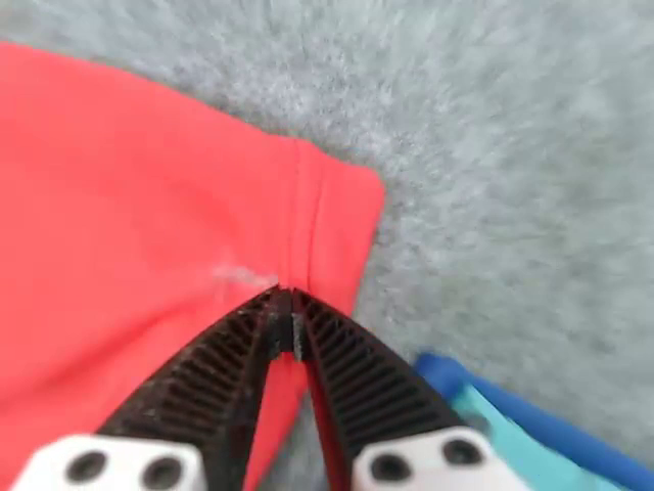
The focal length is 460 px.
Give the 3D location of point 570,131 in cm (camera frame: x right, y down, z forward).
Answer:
(8.5, -3.7, 16.0)

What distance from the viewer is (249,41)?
136 millimetres

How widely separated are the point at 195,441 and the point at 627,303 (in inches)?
6.64

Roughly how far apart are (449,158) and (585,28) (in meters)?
0.062

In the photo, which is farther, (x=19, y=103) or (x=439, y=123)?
(x=439, y=123)

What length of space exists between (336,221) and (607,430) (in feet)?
0.474

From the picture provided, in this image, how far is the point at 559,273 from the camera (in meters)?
0.169

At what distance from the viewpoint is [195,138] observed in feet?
0.425

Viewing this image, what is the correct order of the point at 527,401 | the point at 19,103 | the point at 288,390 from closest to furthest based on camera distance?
the point at 19,103, the point at 288,390, the point at 527,401

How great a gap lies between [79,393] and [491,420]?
0.122 metres

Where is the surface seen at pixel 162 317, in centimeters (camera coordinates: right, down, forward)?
(-4.6, 2.2, 13.5)

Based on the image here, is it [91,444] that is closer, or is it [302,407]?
[91,444]

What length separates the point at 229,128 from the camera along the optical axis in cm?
13.2

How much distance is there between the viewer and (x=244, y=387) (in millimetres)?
96

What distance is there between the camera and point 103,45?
0.130 metres

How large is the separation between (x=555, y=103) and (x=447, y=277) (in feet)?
0.225

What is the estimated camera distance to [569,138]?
0.525 ft

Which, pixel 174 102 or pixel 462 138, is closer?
pixel 174 102

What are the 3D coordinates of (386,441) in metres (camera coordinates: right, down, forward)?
(0.011, 0.034, 0.080)

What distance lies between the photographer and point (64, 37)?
0.128m

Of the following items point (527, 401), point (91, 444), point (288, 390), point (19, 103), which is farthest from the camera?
point (527, 401)

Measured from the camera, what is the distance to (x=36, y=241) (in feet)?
0.416

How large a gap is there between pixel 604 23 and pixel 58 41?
0.558 feet
